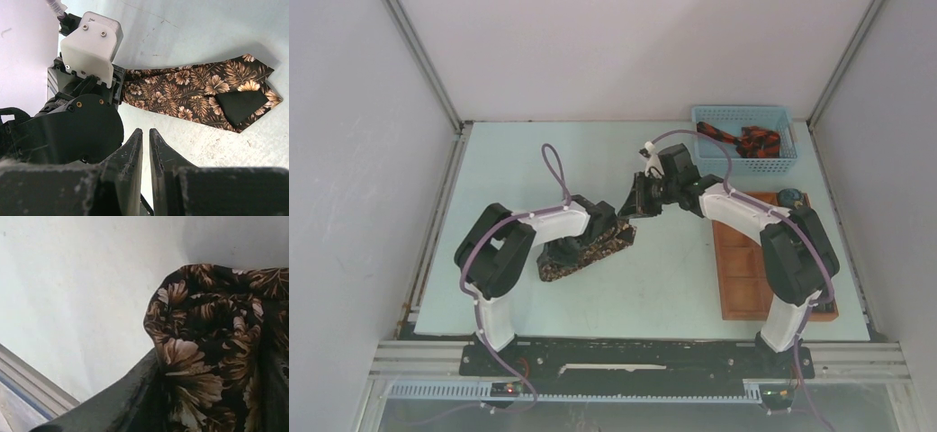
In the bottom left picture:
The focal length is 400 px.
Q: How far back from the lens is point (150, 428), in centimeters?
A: Roughly 9.8 cm from the viewpoint.
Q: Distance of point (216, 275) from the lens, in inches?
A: That's 5.6 in.
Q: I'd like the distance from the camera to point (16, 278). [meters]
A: Approximately 0.298 m.
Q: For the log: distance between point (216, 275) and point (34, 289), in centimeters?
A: Estimated: 17.6 cm.
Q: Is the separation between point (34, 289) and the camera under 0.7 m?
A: Yep.
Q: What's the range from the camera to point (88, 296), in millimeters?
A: It's about 237 mm away.
